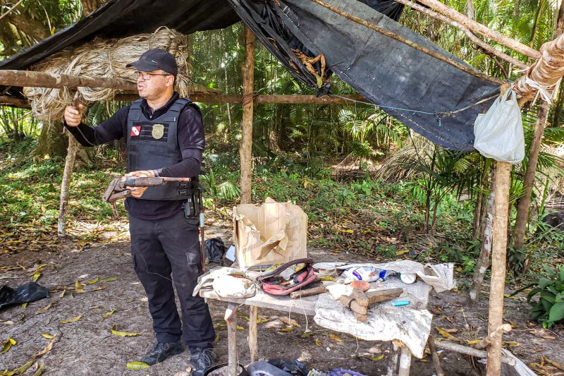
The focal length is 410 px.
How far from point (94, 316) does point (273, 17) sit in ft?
9.84

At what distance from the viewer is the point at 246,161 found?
4172 millimetres

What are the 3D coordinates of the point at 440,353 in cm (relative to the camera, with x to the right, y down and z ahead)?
(130, 135, 331)

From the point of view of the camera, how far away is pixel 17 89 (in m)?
3.50

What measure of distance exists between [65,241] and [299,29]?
440cm

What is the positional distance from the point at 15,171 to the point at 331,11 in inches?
336

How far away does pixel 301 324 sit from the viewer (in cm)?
382

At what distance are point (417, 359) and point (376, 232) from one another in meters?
3.61

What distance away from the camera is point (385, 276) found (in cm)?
270

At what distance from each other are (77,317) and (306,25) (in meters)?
3.15

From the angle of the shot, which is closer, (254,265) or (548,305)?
(254,265)

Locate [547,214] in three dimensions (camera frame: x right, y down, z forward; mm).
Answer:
(3989, 392, 6098)

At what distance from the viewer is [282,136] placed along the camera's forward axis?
11.2 meters

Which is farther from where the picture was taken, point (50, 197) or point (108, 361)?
point (50, 197)

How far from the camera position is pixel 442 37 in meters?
7.04

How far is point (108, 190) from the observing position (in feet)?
7.69

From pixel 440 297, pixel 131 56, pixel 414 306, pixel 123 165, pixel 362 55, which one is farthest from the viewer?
pixel 123 165

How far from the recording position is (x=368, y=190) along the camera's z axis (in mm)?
8719

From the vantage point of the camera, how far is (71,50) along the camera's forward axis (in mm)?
3375

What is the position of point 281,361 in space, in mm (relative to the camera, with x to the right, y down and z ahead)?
(-2, 1160, 2715)

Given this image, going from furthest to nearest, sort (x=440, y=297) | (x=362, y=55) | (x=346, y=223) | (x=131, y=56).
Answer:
(x=346, y=223)
(x=440, y=297)
(x=131, y=56)
(x=362, y=55)

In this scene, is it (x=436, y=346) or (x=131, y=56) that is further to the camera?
(x=131, y=56)

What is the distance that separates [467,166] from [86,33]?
4329mm
